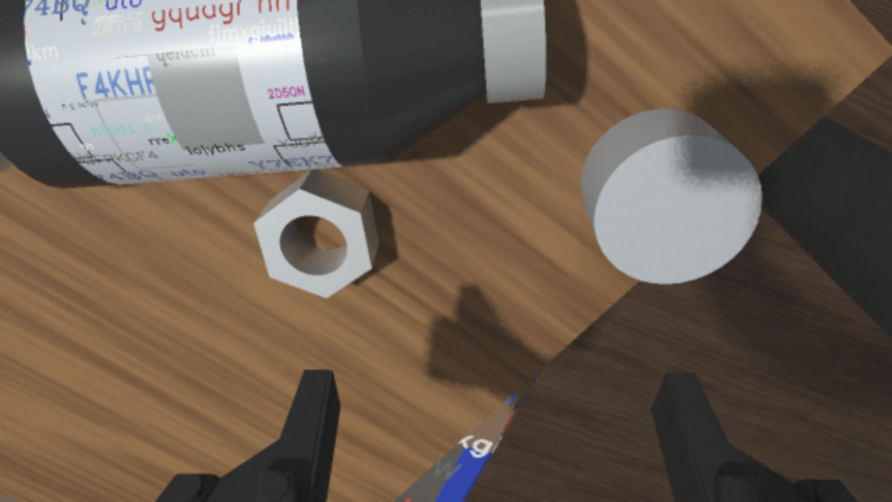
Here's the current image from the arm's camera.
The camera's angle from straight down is 28 deg.
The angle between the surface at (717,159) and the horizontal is 0 deg.
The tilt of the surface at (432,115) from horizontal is 50 deg.
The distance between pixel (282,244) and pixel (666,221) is 111 mm.
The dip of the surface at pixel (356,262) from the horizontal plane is 0 deg.
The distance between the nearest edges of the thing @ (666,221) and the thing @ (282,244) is 65 mm.
